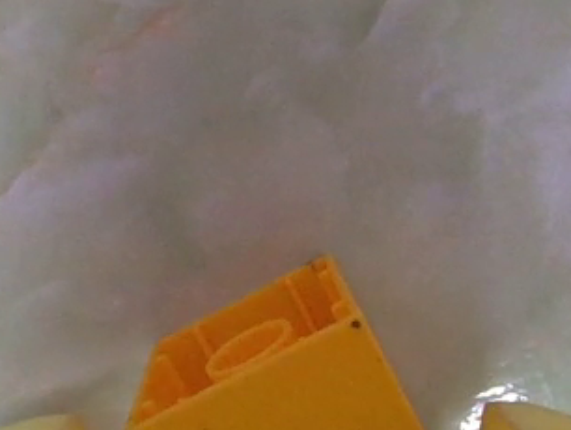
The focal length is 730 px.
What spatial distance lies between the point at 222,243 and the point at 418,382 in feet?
0.13

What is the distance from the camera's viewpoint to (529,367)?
4.76 inches

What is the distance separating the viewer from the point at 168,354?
112 millimetres

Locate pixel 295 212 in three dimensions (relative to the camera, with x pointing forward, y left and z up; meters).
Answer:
(0.114, -0.002, 0.001)

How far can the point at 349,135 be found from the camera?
0.11 m

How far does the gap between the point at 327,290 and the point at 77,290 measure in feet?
0.13

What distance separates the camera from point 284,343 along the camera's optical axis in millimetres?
92

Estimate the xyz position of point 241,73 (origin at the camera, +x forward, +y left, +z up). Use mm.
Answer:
(110, 7, 22)

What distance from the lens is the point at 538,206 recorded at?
0.381 feet

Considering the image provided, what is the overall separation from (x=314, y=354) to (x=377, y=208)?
0.04 metres

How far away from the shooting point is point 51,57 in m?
0.11

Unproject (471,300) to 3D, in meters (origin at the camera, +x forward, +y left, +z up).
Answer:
(0.118, -0.030, -0.013)

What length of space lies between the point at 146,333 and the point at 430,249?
0.05 metres

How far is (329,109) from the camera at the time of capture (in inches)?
4.39

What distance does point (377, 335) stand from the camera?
119mm

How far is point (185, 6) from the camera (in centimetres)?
10.8

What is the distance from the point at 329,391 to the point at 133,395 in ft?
0.15

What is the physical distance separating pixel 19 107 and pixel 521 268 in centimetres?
8.3
